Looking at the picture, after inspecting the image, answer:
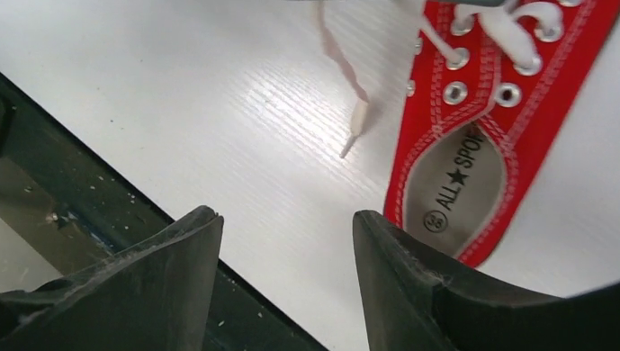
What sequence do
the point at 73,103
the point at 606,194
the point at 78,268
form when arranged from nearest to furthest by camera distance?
the point at 606,194
the point at 73,103
the point at 78,268

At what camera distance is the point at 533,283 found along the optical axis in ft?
0.773

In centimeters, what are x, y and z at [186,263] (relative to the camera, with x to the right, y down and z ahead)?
(-3.3, 2.3, 10.3)

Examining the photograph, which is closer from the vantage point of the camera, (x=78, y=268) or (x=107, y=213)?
(x=107, y=213)

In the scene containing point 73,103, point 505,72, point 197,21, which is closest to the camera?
point 505,72

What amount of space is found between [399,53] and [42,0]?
0.299 m

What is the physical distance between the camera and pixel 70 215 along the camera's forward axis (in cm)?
35.4

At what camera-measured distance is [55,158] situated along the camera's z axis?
34.6cm

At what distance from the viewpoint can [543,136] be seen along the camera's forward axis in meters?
0.178

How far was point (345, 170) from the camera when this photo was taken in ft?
0.844

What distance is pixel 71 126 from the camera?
1.087 feet

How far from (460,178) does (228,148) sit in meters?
0.158

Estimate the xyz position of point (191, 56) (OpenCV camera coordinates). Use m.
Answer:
(-0.086, -0.086, 0.276)

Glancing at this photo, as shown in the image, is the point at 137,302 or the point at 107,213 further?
the point at 107,213

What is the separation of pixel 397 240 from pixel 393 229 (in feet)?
0.038

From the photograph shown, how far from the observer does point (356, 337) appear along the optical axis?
0.283 meters

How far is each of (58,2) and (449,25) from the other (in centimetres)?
30.9

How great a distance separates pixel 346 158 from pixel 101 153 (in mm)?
217

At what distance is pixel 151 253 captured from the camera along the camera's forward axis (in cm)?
9.5

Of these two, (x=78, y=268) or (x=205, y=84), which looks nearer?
(x=205, y=84)

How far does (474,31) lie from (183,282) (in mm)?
154

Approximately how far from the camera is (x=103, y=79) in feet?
1.009

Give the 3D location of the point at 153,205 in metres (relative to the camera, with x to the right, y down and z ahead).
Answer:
(-0.133, 0.026, 0.322)
